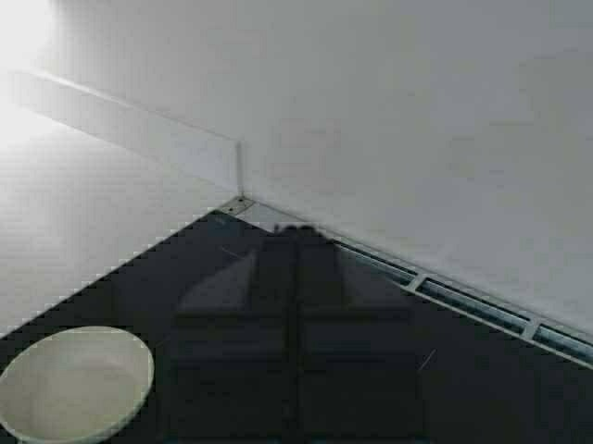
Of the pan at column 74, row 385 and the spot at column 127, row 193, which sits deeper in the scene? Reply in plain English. In terms of distance to the camera, between the pan at column 74, row 385 and the spot at column 127, row 193 the larger belongs to the spot at column 127, row 193.
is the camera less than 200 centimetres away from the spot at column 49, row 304 yep
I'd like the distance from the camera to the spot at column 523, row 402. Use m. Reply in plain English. Relative to the camera, the spot at column 523, row 402 sits at a depth of 0.695 metres.
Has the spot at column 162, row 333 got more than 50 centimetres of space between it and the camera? yep
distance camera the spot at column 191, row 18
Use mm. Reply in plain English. The spot at column 191, row 18 is at a depth of 1022 millimetres.
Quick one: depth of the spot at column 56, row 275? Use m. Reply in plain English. The spot at column 56, row 275 sits 0.962 metres from the camera.
